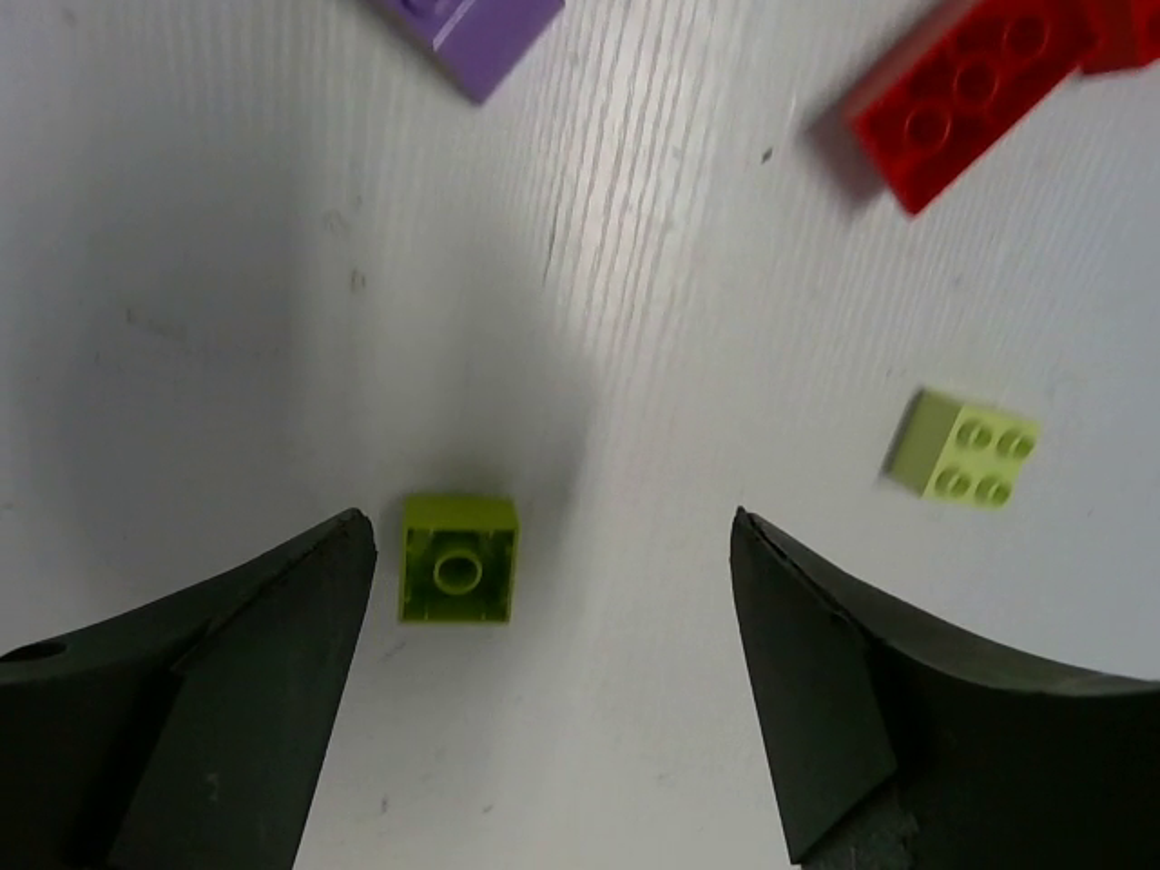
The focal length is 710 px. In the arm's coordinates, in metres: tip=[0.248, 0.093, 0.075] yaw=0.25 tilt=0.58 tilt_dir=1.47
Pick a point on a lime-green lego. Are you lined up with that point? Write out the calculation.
Lime-green lego: at (461, 539)
Spot straight below the gripper: (510, 427)
Gap right in the picture ≈ -0.016 m
Gap up in the picture ≈ -0.028 m
Picture right, in the arm's axes = (cos(yaw), sin(yaw)) = (cos(0.25), sin(0.25)) = (0.969, 0.247)
Picture up, in the arm's axes = (-sin(yaw), cos(yaw)) = (-0.247, 0.969)
Move = gap right · picture right + gap up · picture up = -0.016 · (0.969, 0.247) + (-0.028) · (-0.247, 0.969) = (-0.009, -0.031) m
Goal = tip + move = (0.248, 0.093) + (-0.009, -0.031) = (0.239, 0.062) m
Length of the move = √((-0.009)² + (-0.031)²) = 0.032 m
Lined up (within 0.02 m)? 0.032 ≥ 0.02, so no
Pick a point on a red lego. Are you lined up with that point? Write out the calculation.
Red lego: at (981, 62)
Spot straight below the gripper: (510, 427)
Gap right in the picture ≈ 0.117 m
Gap up in the picture ≈ 0.098 m
Picture right, in the arm's axes = (cos(yaw), sin(yaw)) = (cos(0.25), sin(0.25)) = (0.969, 0.247)
Picture up, in the arm's axes = (-sin(yaw), cos(yaw)) = (-0.247, 0.969)
Move = gap right · picture right + gap up · picture up = 0.117 · (0.969, 0.247) + 0.098 · (-0.247, 0.969) = (0.089, 0.124) m
Goal = tip + move = (0.248, 0.093) + (0.089, 0.124) = (0.337, 0.217) m
Length of the move = √(0.089² + 0.124²) = 0.153 m
Lined up (within 0.02 m)? 0.153 ≥ 0.02, so no
